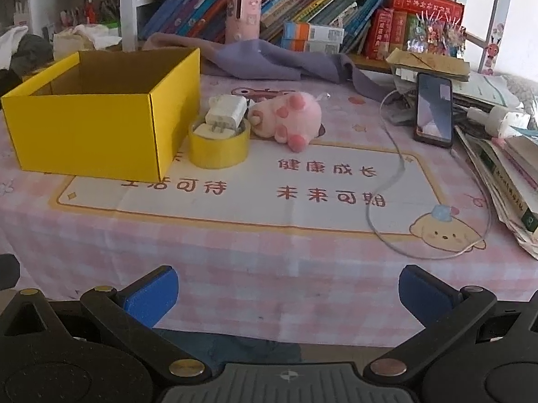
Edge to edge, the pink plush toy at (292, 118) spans 9.8 cm.
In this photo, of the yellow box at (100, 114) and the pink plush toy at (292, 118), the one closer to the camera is the yellow box.
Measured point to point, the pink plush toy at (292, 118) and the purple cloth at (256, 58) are 30.3 cm apart.
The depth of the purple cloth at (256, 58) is 70.1 cm.
